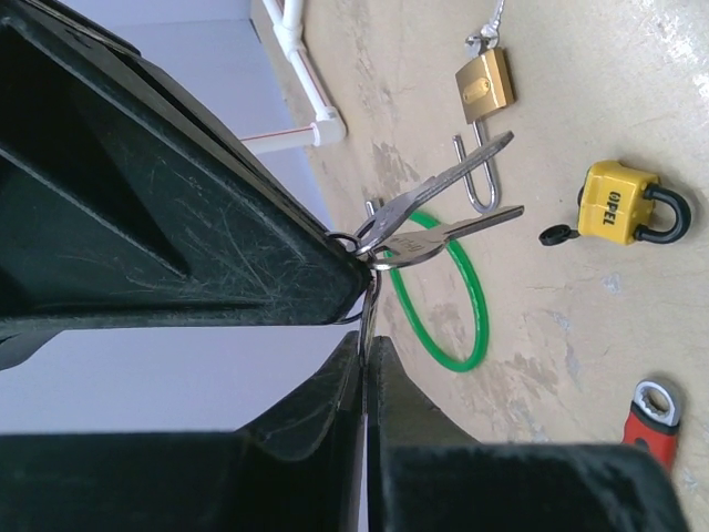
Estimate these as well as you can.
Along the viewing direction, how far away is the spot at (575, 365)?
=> 15.2 inches
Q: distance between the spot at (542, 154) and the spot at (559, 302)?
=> 4.8 inches
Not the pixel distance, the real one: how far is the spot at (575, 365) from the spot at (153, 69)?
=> 14.8 inches
